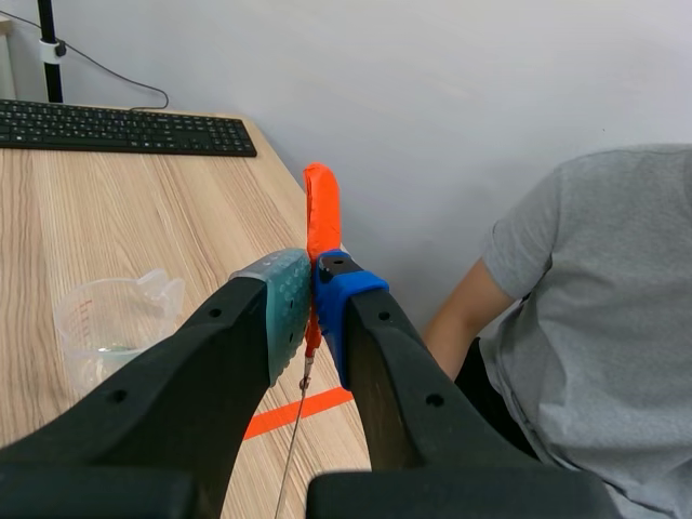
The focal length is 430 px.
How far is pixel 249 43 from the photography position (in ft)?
2.703

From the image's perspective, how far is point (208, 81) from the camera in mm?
883

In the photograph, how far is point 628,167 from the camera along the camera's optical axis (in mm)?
563

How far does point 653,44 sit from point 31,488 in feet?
3.042

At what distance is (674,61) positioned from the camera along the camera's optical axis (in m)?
0.705

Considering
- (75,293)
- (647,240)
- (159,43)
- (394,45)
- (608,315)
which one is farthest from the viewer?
(159,43)

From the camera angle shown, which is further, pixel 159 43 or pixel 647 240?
pixel 159 43

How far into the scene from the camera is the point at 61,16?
0.861 m

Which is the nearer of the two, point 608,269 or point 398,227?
point 608,269

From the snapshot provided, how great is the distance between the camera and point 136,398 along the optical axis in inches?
2.46

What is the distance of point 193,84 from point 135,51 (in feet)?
0.433

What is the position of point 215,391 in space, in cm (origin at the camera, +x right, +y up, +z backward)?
(-2.6, -2.6, -8.2)

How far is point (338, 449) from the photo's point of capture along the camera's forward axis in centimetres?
43.1

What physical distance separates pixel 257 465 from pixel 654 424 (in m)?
0.550

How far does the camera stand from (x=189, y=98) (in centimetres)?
91.3

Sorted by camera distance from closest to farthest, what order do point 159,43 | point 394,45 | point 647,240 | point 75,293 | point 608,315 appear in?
point 75,293 < point 647,240 < point 608,315 < point 394,45 < point 159,43

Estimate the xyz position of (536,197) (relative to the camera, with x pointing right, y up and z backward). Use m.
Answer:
(0.282, 0.091, -0.645)

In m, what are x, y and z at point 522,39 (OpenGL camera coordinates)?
(0.298, 0.380, -0.731)

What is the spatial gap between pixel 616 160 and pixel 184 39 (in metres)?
0.810

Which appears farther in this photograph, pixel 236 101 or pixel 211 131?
pixel 236 101

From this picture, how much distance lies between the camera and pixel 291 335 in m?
0.120

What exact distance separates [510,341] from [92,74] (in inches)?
40.66

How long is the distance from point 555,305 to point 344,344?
63.9 cm
